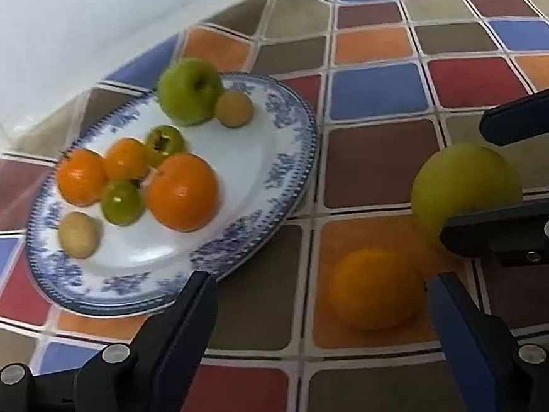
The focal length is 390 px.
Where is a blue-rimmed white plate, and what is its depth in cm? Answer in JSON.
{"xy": [290, 154], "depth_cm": 22.2}
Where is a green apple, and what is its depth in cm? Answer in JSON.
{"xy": [190, 91], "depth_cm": 25.6}
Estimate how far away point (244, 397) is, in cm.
13.7
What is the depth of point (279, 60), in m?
0.337
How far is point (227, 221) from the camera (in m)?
0.201
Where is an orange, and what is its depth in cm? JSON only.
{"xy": [375, 289], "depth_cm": 13.7}
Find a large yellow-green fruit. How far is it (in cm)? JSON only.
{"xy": [466, 192], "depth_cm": 14.0}
